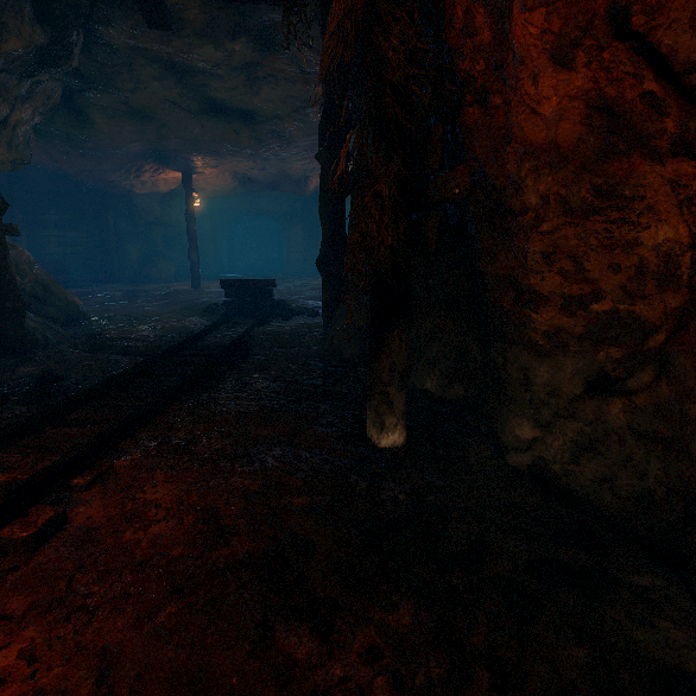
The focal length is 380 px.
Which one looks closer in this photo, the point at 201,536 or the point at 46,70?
the point at 201,536

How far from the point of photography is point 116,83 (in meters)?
7.69

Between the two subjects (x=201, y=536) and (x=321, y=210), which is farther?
(x=321, y=210)

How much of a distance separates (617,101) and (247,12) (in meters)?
6.62

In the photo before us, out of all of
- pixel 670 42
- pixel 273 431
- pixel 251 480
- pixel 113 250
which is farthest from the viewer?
pixel 113 250

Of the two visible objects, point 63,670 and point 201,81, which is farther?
point 201,81

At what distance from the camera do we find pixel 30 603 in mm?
1554

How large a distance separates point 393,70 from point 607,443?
7.67ft

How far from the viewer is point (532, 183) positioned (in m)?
1.82

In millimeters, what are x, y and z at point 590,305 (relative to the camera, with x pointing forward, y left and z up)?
(1856, -1160, 207)

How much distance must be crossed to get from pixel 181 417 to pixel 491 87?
2.94 m

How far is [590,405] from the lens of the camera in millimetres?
2018

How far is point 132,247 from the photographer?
20.2 meters

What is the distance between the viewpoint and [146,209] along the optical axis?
1977 cm

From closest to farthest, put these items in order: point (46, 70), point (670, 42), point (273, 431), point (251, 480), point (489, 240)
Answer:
point (670, 42)
point (251, 480)
point (489, 240)
point (273, 431)
point (46, 70)

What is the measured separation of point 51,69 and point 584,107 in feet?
28.2

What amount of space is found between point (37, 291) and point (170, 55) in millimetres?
4965

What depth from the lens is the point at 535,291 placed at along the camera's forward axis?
6.71ft

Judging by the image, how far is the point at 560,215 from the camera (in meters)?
1.77

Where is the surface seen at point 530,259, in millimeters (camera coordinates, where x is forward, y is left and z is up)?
(1998, -945, 466)

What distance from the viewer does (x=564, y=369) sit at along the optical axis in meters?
2.08

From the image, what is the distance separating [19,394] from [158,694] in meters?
3.56

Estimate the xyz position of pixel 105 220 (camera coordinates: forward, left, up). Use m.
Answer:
(18.08, 11.96, 6.31)
